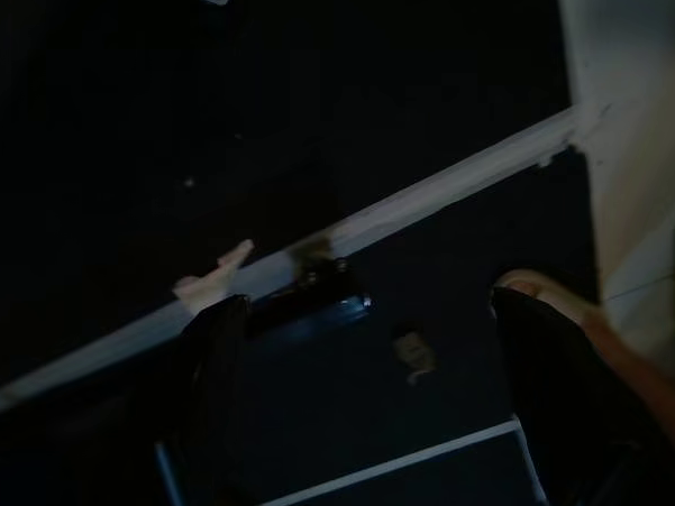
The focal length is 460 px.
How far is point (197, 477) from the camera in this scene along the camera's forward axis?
0.073 metres

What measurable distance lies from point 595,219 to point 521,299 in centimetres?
77.0

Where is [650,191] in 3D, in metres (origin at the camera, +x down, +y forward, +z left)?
(-0.104, 0.770, -0.527)

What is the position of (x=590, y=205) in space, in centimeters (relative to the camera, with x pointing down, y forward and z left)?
(-7.7, 74.1, -40.9)

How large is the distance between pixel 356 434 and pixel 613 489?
2.774 ft

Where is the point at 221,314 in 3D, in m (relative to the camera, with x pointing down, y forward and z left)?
(0.013, 0.095, 0.024)

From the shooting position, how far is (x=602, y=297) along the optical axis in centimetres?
83.8

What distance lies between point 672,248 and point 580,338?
0.935 m

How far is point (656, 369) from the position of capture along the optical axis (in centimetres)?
71.2

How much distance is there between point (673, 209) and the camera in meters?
0.799

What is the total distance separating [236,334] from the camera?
101 millimetres

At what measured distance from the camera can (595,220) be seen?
76.1 centimetres

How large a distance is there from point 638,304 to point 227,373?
0.967 m

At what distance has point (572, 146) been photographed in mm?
661

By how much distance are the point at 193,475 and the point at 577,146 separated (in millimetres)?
727

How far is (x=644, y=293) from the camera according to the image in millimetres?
854

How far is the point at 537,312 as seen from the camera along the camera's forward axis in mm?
92
